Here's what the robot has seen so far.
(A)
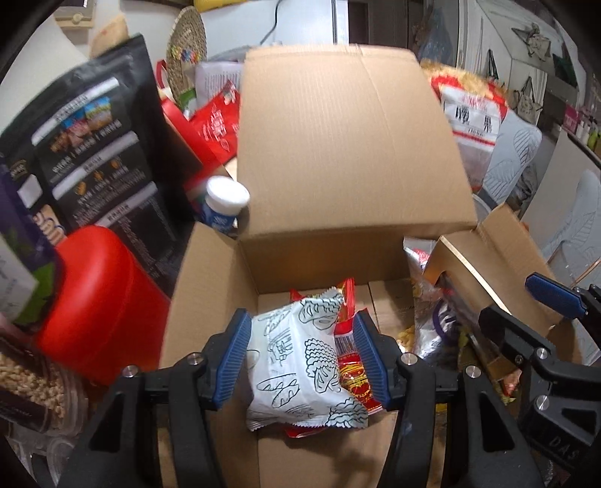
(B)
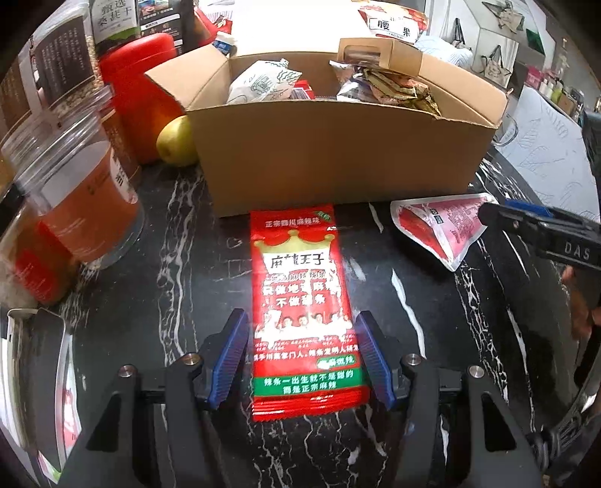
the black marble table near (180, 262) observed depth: 147 millimetres
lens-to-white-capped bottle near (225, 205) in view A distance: 155 millimetres
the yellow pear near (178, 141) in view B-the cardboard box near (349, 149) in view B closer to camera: The cardboard box
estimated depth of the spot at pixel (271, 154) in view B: 127 millimetres
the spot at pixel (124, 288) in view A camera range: 104 millimetres
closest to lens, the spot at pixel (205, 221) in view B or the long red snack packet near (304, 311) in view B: The long red snack packet near (304, 311) in view B
